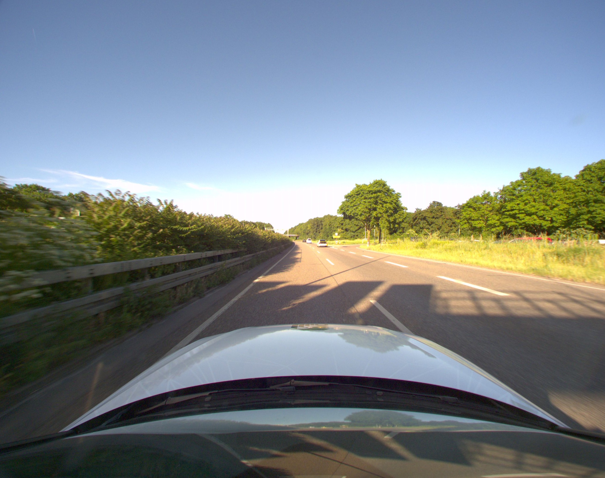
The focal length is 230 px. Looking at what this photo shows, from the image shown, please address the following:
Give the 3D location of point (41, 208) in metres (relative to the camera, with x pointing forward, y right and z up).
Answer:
(2.82, -3.30, 0.36)

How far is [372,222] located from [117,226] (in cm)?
3974

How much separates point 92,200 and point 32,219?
135 inches

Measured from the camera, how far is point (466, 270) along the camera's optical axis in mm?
10552

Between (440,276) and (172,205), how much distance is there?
32.4 ft

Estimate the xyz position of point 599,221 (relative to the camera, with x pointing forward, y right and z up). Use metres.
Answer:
(27.10, 35.00, 1.89)

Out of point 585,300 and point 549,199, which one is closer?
point 585,300

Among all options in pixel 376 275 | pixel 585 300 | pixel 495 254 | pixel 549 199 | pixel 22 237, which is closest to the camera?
pixel 22 237

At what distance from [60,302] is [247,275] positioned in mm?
7090

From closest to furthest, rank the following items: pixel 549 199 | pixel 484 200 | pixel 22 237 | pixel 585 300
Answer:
1. pixel 22 237
2. pixel 585 300
3. pixel 549 199
4. pixel 484 200

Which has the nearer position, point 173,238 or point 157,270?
point 157,270

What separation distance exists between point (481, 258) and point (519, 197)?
116 feet

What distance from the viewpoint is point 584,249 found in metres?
11.5

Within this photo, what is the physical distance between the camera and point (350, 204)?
42674mm

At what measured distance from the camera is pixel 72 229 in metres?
3.00

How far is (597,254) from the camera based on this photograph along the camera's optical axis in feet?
35.7

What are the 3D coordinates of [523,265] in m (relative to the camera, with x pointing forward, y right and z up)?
(10.91, 10.45, -1.32)

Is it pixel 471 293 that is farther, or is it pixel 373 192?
pixel 373 192

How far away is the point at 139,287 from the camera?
4.28 metres

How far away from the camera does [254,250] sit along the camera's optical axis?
13272 mm

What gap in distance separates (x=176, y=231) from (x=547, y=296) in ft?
34.2

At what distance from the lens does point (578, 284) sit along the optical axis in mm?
7248

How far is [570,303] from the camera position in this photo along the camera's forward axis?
5.30 meters
